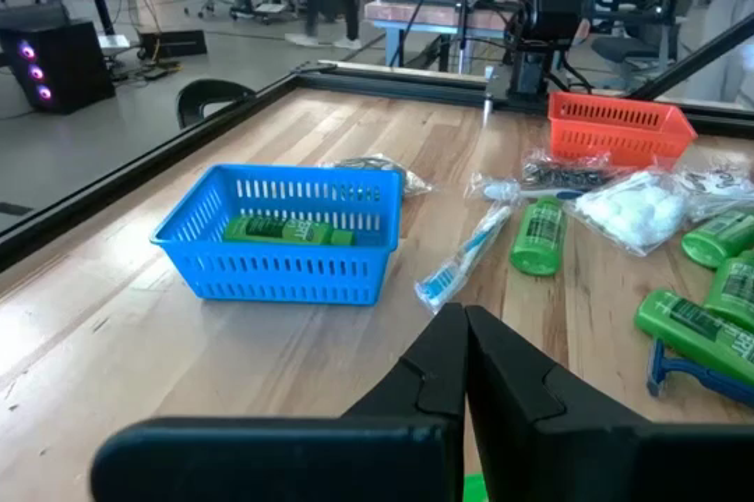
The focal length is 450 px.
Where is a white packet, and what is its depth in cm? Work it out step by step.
Position in the image: (634, 209)
Edges: (600, 232), (683, 190)
Size in the image = sqrt((683 - 600)**2 + (232 - 190)**2) = 93 px
Actual size ~ 8.4 cm
Depth = focal length * actual size / size in the image = 450 * 8.4 / 93 = 40.6 cm
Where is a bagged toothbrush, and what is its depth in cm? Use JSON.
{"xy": [441, 285], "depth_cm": 32.5}
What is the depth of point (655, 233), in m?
0.392
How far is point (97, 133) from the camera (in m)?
2.671
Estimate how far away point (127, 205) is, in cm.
42.0
